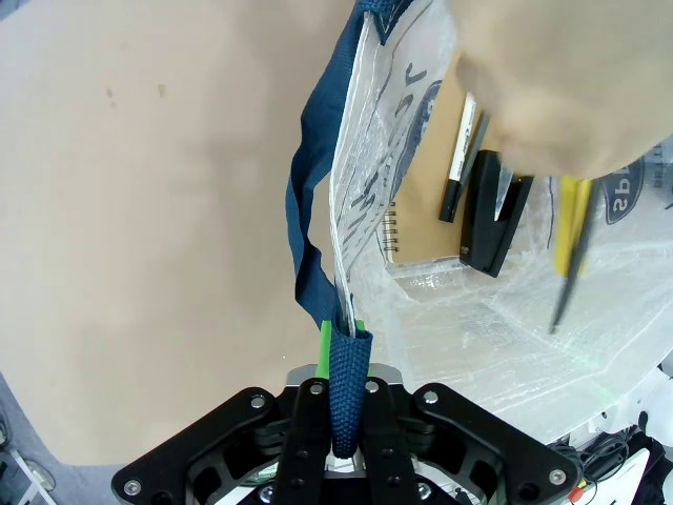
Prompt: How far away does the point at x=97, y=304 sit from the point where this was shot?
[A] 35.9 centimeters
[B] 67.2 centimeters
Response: [A] 35.9 centimeters

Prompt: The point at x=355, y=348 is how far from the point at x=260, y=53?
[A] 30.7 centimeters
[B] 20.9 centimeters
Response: [A] 30.7 centimeters

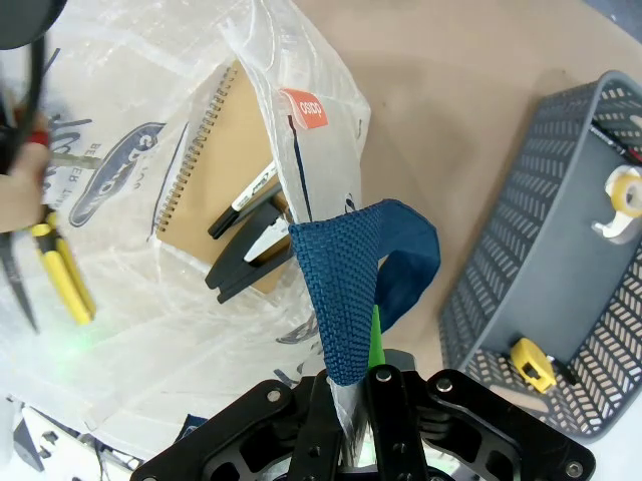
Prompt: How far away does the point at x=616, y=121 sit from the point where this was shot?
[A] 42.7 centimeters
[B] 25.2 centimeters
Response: [B] 25.2 centimeters

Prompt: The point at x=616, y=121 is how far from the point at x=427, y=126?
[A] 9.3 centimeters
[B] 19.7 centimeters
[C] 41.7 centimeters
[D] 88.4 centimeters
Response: [B] 19.7 centimeters

